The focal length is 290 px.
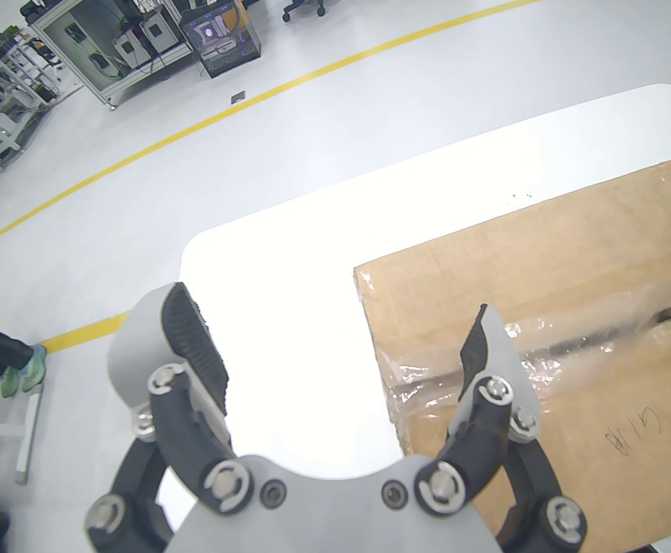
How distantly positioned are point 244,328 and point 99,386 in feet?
4.379

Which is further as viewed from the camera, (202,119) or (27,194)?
(27,194)

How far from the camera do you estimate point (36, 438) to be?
4.063ft

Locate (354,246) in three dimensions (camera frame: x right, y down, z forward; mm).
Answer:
(31, -50, 482)

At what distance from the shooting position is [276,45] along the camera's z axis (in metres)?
2.320

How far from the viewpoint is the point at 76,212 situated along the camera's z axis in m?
2.061

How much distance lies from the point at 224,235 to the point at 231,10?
249.7cm

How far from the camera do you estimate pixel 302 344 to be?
0.428 m

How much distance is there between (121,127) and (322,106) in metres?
1.976

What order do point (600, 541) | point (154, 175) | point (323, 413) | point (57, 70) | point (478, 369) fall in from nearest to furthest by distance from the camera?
point (478, 369), point (600, 541), point (323, 413), point (154, 175), point (57, 70)

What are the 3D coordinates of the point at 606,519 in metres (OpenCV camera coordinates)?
(0.161, 0.143, 0.142)

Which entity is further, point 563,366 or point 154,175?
point 154,175

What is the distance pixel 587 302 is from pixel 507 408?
178 mm

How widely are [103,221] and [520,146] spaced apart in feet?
7.756

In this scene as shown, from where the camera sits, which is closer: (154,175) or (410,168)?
(410,168)

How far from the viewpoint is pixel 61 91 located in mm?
3667

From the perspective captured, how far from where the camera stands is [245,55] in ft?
7.581

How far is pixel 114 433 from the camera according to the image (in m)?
1.141

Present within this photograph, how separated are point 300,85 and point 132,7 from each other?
210.5 cm

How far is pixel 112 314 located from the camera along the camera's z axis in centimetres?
147.5

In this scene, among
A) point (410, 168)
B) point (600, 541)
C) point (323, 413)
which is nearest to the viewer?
point (600, 541)

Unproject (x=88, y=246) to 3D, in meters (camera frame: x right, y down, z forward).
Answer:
(-1.624, -0.197, 1.820)

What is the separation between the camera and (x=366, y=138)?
1.528 metres
